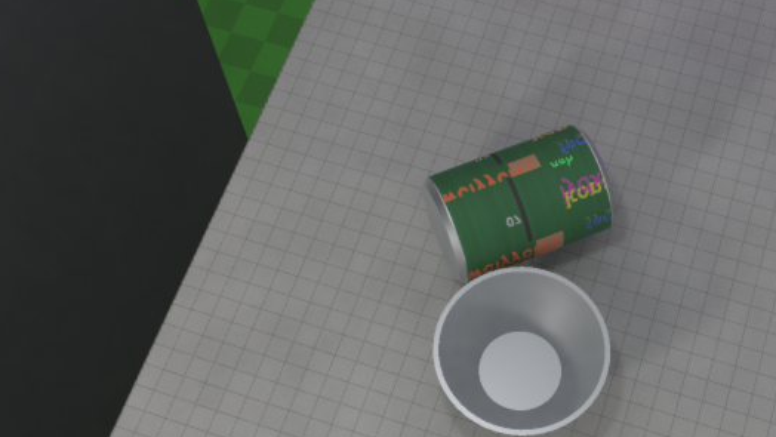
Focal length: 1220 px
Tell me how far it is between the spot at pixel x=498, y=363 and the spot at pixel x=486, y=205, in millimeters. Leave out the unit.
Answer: 105
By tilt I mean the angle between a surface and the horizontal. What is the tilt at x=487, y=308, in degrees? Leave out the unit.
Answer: 59
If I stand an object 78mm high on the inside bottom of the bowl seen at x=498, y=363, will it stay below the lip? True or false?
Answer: false
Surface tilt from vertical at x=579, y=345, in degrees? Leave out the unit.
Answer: 31
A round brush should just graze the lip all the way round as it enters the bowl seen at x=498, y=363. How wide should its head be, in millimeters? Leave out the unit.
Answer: 102
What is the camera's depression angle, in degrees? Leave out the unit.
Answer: 64
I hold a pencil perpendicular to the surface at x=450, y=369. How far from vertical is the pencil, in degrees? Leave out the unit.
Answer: 61
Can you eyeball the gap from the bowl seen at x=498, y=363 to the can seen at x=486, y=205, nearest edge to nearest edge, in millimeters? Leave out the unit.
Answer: 7
